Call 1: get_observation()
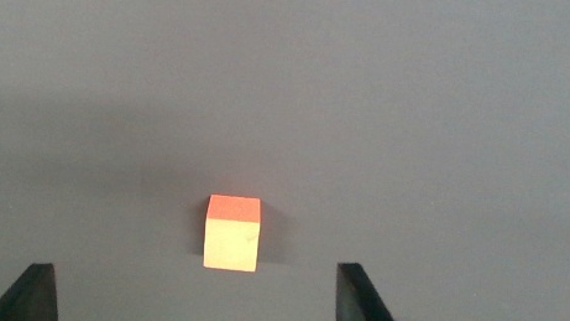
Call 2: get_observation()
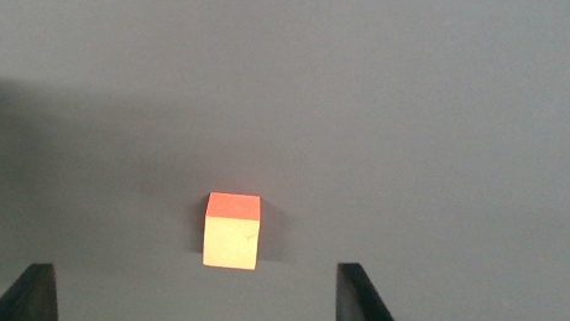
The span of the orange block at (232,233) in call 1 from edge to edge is 6 centimeters.
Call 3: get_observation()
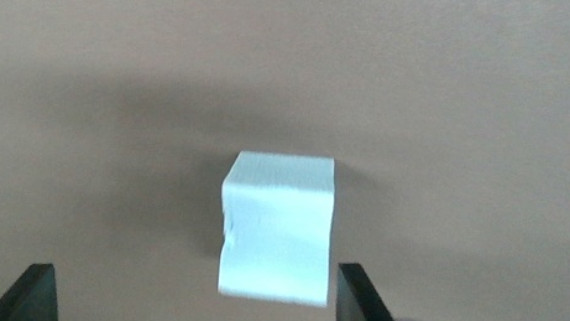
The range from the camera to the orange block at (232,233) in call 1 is 53 centimeters.
